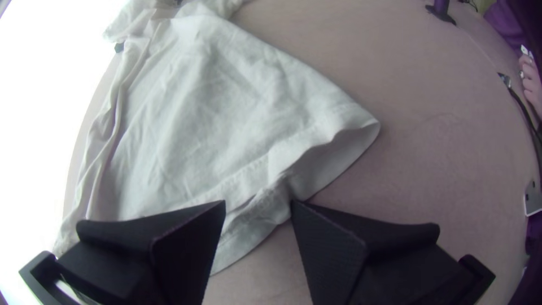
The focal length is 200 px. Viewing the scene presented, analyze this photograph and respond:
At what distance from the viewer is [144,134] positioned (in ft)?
0.54

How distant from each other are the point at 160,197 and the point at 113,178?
3.20 inches

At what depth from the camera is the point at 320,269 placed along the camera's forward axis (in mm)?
66

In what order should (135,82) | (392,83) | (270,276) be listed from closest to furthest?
(270,276) < (392,83) < (135,82)

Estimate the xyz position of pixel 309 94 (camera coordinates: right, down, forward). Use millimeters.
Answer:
(35, -41, 122)

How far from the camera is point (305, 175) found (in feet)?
0.34

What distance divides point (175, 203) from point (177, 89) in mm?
105

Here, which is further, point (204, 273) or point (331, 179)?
point (331, 179)

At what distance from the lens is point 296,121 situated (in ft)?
0.38

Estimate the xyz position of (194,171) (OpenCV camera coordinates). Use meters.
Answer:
(-0.045, 0.011, 0.135)

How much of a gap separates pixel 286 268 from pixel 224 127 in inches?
4.04

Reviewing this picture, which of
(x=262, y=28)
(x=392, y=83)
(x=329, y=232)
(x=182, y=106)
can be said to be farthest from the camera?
(x=262, y=28)

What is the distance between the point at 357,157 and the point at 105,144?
0.26 meters

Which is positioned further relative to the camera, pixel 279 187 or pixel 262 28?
pixel 262 28

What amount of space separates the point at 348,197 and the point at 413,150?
0.06 meters

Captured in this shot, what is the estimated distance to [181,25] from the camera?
0.22 meters

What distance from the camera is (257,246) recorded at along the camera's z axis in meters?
0.10

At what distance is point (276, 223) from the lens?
0.345 feet

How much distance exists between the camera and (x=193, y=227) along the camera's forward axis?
6.2cm

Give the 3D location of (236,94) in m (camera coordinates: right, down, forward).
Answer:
(-0.016, -0.049, 0.147)

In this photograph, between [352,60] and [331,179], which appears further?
[352,60]

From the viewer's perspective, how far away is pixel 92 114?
23.8cm

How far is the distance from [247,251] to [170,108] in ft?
0.44
